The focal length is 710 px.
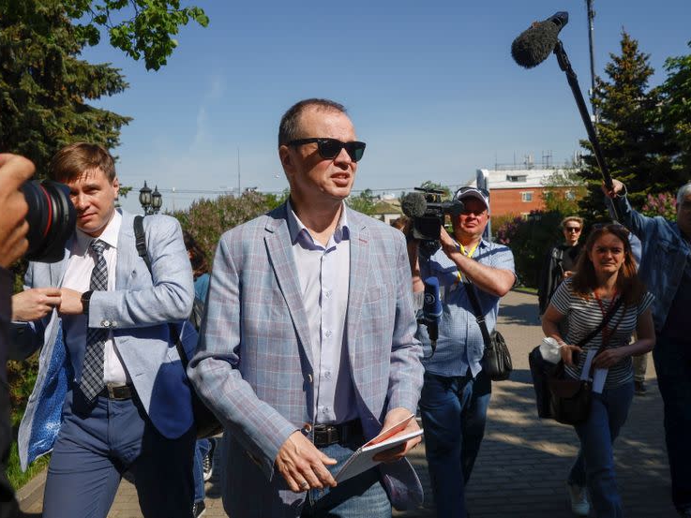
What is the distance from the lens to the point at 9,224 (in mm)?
1349

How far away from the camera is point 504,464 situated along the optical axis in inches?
240

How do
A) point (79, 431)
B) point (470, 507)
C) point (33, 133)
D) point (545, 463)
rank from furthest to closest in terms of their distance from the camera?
point (33, 133)
point (545, 463)
point (470, 507)
point (79, 431)

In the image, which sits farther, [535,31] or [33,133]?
[33,133]

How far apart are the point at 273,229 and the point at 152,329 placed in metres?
0.81

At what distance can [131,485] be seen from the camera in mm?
5750

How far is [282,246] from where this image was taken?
260 centimetres

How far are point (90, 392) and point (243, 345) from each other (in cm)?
82

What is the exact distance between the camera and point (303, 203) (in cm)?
273

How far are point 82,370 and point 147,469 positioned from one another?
19.4 inches

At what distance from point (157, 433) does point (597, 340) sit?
2.80 m

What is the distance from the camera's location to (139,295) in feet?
9.54

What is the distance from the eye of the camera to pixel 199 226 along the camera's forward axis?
25120 mm

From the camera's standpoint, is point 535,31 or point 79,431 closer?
point 79,431

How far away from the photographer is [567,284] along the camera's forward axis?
4.75 m

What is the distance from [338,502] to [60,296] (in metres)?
1.34

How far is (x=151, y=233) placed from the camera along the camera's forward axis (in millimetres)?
3160

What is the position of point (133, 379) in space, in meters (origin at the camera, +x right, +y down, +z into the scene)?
(-0.85, 0.49, 2.88)

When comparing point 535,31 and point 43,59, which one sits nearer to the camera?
point 535,31

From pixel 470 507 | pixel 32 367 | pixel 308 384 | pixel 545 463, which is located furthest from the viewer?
pixel 32 367

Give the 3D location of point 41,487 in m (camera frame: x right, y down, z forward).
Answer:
(-2.36, 1.78, 5.57)

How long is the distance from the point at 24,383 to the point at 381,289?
753 cm

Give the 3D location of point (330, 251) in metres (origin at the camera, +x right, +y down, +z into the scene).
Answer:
(-0.06, -0.03, 2.71)
